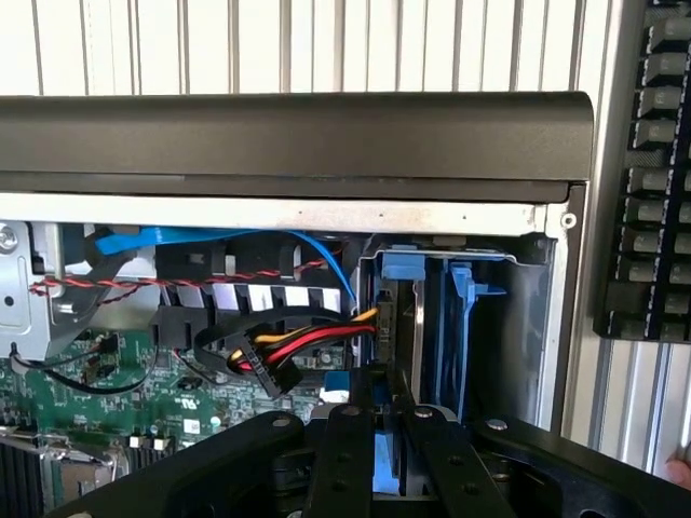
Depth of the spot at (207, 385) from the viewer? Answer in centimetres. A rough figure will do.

About 34 centimetres from the camera.

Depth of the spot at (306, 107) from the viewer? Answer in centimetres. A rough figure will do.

About 15 centimetres from the camera.

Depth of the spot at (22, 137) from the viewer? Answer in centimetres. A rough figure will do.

About 16 centimetres from the camera.

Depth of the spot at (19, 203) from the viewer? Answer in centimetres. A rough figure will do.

About 17 centimetres from the camera.

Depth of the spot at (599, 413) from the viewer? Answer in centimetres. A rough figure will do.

About 32 centimetres from the camera.

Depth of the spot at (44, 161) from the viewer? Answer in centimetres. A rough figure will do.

About 16 centimetres from the camera.

